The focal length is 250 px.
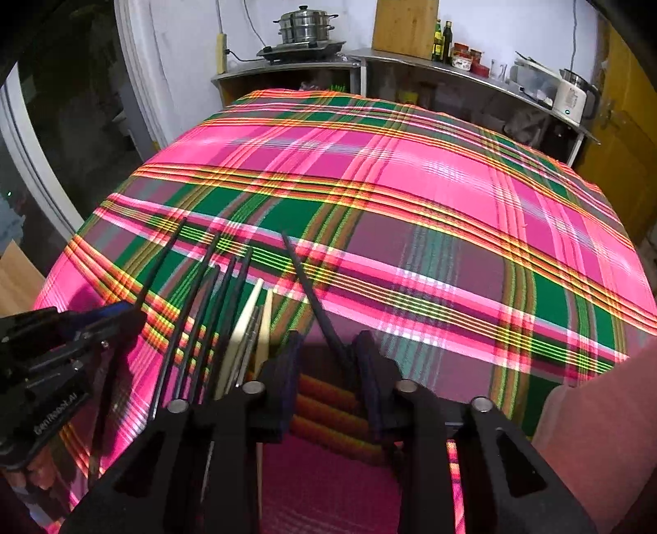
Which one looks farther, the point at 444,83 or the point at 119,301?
the point at 444,83

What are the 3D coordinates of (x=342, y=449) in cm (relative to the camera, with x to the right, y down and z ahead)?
(0.7, 7.9, 9.5)

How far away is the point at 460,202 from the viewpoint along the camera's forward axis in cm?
17.6

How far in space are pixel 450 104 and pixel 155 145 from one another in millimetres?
1557

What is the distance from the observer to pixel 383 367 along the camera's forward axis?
0.291 ft

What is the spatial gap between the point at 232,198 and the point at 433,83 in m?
1.30

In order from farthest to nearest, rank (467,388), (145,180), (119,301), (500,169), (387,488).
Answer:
(145,180) → (500,169) → (119,301) → (467,388) → (387,488)

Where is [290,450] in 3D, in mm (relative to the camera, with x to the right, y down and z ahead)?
(-16, 81, 96)

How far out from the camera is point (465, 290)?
0.445 ft

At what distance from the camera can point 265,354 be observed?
0.404ft

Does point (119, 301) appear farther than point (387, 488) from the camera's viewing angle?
Yes

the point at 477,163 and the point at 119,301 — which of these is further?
the point at 477,163

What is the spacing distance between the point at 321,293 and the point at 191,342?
8.1cm

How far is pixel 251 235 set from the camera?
16.9cm

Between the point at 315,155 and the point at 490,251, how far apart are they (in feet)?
0.57

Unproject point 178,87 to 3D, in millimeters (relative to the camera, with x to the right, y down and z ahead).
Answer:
(-666, -845, 750)

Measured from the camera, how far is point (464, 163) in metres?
0.21

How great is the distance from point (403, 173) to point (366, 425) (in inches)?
7.41

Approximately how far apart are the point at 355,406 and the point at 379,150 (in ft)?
0.72

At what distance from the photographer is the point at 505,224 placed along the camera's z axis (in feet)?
0.54

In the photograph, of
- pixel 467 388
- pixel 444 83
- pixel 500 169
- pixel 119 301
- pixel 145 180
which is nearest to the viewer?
pixel 467 388

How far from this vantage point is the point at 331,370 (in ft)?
0.39

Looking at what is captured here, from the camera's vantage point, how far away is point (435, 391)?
0.351 ft
